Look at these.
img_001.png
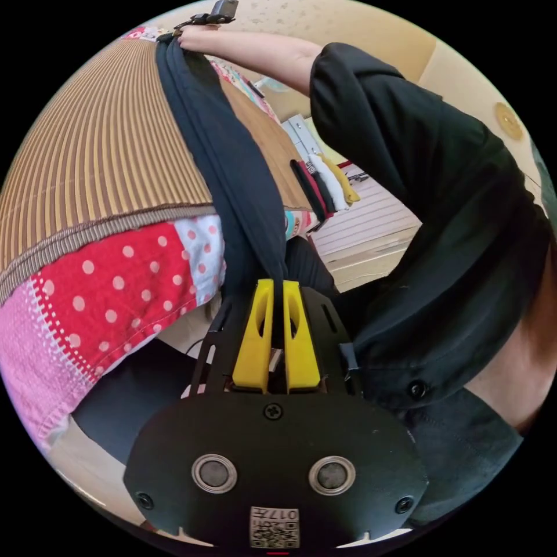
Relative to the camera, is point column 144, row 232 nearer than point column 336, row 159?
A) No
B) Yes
B
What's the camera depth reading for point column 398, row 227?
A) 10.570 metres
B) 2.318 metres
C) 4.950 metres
B
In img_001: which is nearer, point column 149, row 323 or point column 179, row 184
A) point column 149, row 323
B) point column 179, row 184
A
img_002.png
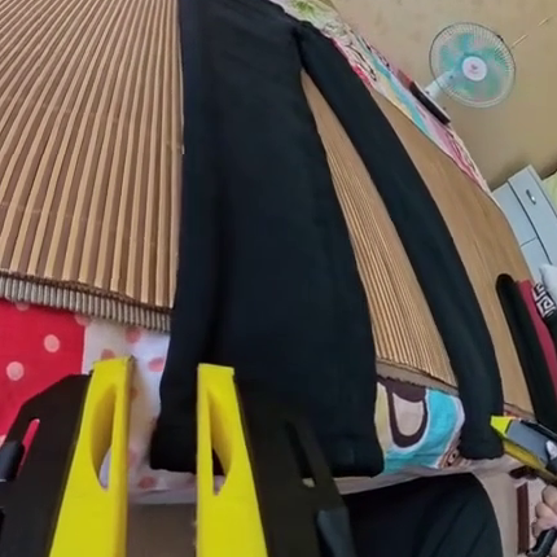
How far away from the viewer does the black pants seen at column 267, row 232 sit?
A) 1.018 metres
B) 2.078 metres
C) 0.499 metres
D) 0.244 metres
D
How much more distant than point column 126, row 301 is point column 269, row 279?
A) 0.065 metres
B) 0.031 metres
A
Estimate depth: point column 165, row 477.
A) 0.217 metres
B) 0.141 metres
B
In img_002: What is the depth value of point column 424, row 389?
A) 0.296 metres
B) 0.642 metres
A
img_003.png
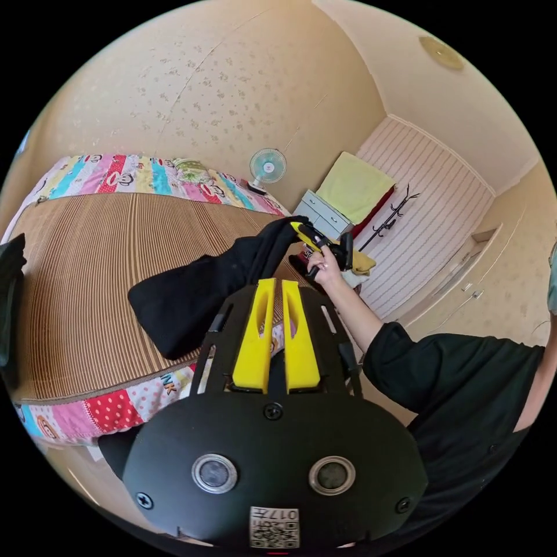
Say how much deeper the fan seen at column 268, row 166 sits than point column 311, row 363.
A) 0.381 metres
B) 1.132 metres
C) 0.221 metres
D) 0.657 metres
B
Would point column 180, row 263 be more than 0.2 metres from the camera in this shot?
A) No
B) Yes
B
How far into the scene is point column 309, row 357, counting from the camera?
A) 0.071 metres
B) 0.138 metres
A
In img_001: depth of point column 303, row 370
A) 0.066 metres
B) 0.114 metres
A
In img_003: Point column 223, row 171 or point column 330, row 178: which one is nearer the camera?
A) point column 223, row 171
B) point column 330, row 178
A
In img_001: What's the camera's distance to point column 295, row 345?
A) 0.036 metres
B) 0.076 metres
B
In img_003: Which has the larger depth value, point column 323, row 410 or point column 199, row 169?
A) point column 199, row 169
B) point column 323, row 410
A
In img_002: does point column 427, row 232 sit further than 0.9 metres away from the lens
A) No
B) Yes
A
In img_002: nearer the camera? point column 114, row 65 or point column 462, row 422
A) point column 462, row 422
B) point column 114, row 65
B
